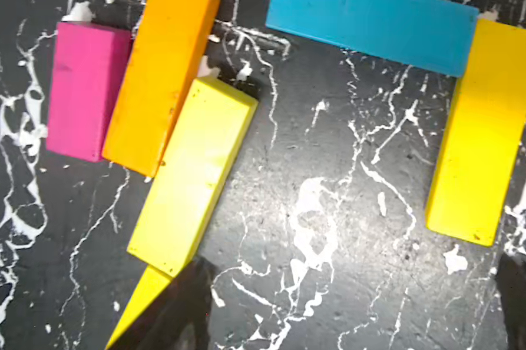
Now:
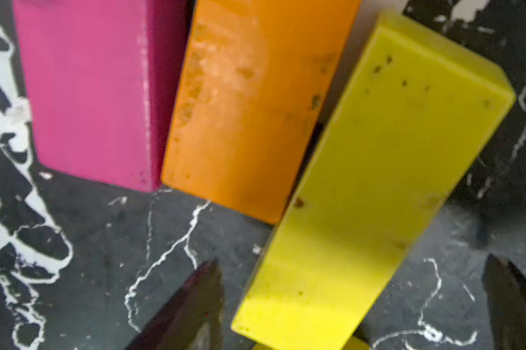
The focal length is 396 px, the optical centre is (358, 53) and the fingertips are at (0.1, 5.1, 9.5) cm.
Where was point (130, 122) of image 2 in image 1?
[92, 125]
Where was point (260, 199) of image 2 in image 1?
[145, 162]
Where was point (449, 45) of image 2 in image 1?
[228, 88]
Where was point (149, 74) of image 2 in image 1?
[104, 103]
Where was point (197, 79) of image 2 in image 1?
[123, 104]
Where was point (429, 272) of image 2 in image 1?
[241, 222]
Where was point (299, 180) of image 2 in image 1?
[164, 151]
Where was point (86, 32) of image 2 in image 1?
[80, 83]
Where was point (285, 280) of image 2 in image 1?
[155, 211]
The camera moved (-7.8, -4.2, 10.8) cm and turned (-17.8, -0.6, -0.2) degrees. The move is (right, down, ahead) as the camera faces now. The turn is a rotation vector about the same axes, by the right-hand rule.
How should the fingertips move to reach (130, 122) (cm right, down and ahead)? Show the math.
Match in image 1: (92, 125)
Lens distortion: small
Corrected for the turn = (92, 125) rotated by (17.8, 0.6, 0.2) degrees = (100, 0)
Disparity in y = 0 − 122 = -122 px
Pixels from centre = 0 − 53 = -53 px
Depth = (focal length × move down − pixels from centre × move ahead) ÷ disparity = (396 × (-4.2) − (-53) × 10.8) ÷ (-122) = (-1663.2 − (-572.4)) ÷ (-122) = -1090.8 ÷ (-122) = 8.9 cm
Right of the camera ≈ -5.1 cm
Down from the camera ≈ 1.4 cm
From the fingertips = (right, down, depth) − fingertips = (-5.1, 1.4, 8.9) − (0.1, 5.1, 9.5) = (-5.2, -3.7, -0.6) cm
Would closing now pinch that exact spot? no
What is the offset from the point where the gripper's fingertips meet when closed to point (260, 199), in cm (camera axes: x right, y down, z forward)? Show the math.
Match in image 1: (145, 162)
Lens distortion: small
Corrected for the turn = (145, 162) rotated by (17.8, 0.6, 0.2) degrees = (157, 35)
Disparity in y = 35 − 199 = -164 px
Pixels from centre = 35 − 53 = -18 px
Depth = (focal length × move down − pixels from centre × move ahead) ÷ disparity = (396 × (-4.2) − (-18) × 10.8) ÷ (-164) = (-1663.2 − (-194.4)) ÷ (-164) = -1468.8 ÷ (-164) = 9.0 cm
Right of the camera ≈ -2.2 cm
Down from the camera ≈ 3.1 cm
From the fingertips = (right, down, depth) − fingertips = (-2.2, 3.1, 9.0) − (0.1, 5.1, 9.5) = (-2.3, -2.0, -0.5) cm
Would closing now pinch that exact spot? no
